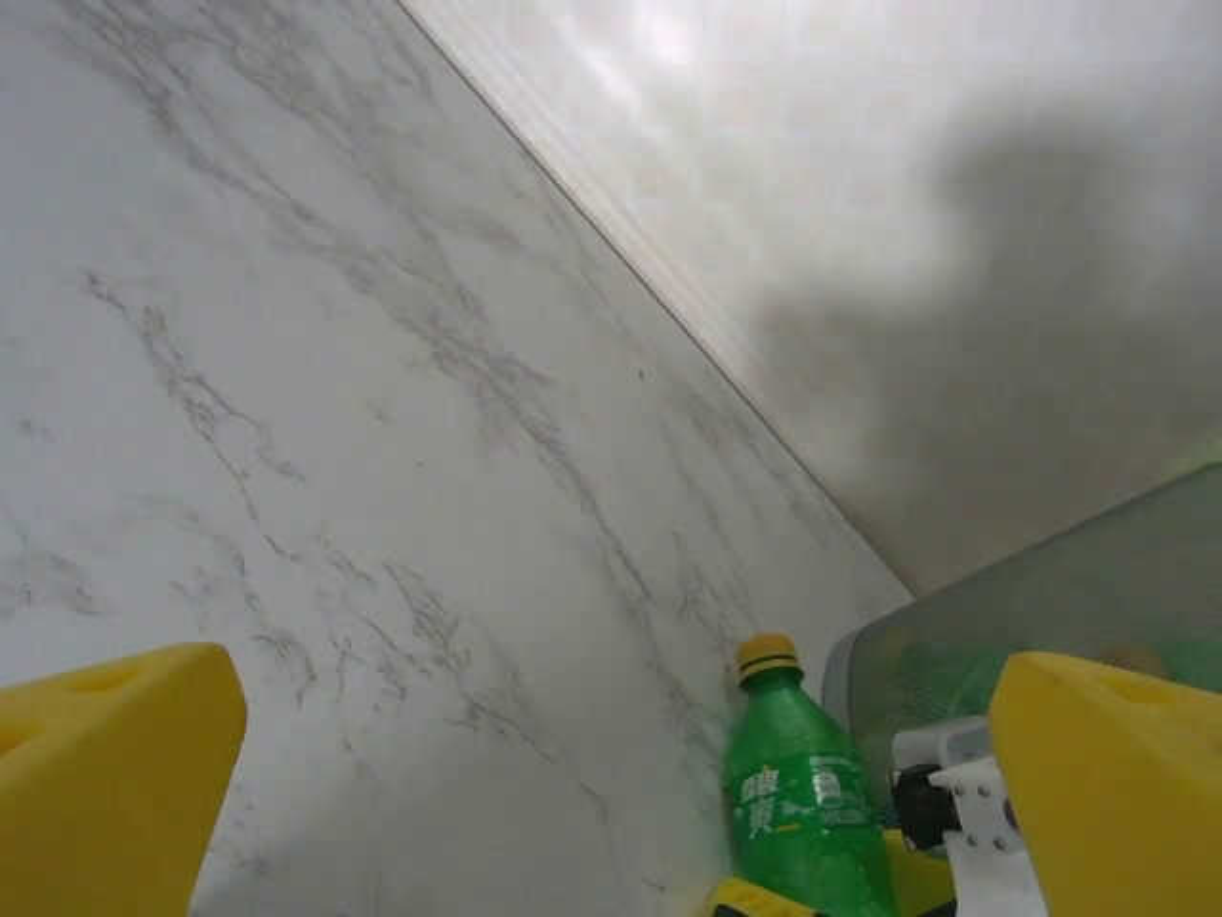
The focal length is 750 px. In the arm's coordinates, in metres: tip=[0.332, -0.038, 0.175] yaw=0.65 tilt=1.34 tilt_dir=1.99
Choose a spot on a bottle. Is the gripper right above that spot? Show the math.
Bottle: at (804, 822)
Where the gripper would land: (152, 887)
Offset right in the picture ≈ 0.233 m
Offset up in the picture ≈ 0.057 m
Picture right, in the arm's axes = (cos(yaw), sin(yaw)) = (cos(0.65), sin(0.65)) = (0.796, 0.605)
Picture up, in the arm's axes = (-sin(yaw), cos(yaw)) = (-0.605, 0.796)
Move = offset right × picture right + offset up × picture up = 0.233 × (0.796, 0.605) + 0.057 × (-0.605, 0.796) = (0.151, 0.186) m
Target = tip + move = (0.332, -0.038) + (0.151, 0.186) = (0.483, 0.148) m
Distance to move = √(0.151² + 0.186²) = 0.240 m
Lined up (within 0.02 m)? 0.240 ≥ 0.02, so no
